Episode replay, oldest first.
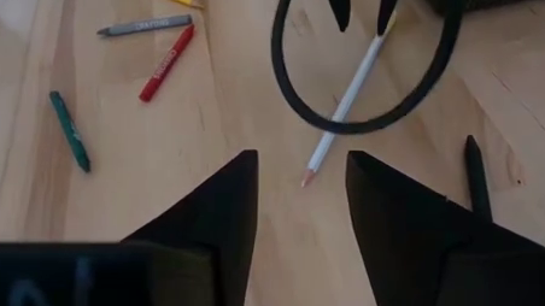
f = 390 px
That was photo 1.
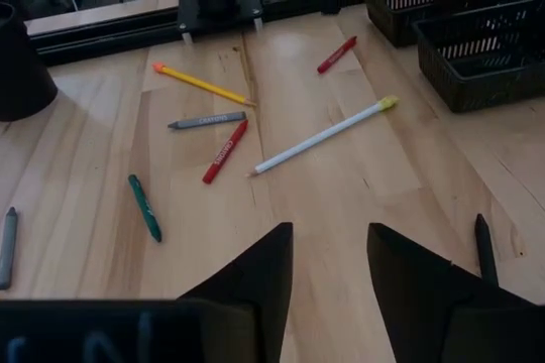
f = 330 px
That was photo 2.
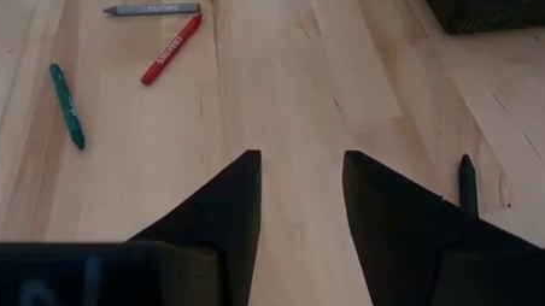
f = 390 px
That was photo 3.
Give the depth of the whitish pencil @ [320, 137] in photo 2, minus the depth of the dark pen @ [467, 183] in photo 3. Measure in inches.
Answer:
3.2
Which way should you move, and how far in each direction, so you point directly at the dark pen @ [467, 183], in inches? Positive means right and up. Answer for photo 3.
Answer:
+4.5, -3.1
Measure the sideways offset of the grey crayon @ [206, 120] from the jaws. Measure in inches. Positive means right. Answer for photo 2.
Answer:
-4.8
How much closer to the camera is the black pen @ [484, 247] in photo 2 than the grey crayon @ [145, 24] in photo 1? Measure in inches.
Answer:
4.7
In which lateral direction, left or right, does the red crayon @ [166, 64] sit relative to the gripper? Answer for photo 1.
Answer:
left
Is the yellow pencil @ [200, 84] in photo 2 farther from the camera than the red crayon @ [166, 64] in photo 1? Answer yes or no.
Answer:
yes
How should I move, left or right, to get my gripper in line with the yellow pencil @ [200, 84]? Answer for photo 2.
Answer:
left
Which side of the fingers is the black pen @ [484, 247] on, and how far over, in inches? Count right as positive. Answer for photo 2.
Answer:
+4.8
